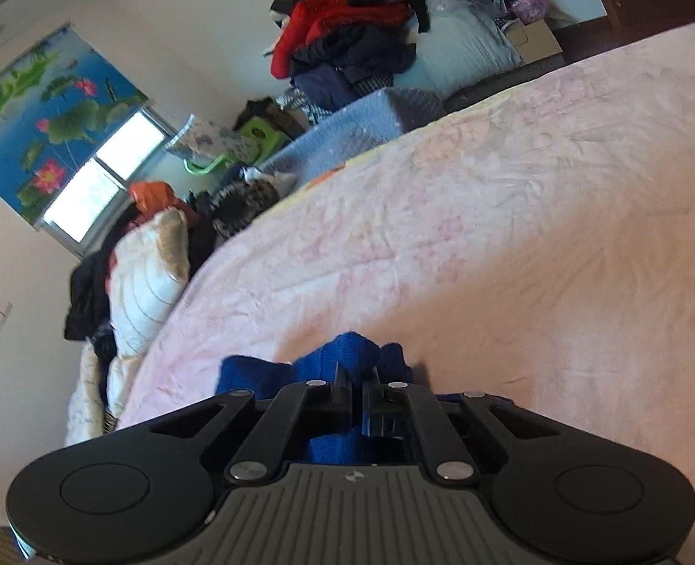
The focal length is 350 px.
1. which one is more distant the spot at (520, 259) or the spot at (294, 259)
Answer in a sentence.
Of the spot at (520, 259) and the spot at (294, 259), the one farther from the camera is the spot at (294, 259).
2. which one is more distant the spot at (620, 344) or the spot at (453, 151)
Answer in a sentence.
Of the spot at (620, 344) and the spot at (453, 151), the one farther from the camera is the spot at (453, 151).
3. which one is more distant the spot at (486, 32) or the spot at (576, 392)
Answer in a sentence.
Of the spot at (486, 32) and the spot at (576, 392), the one farther from the camera is the spot at (486, 32).
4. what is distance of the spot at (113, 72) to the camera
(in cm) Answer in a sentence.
From where the picture was taken, the spot at (113, 72) is about 176.4 centimetres away.
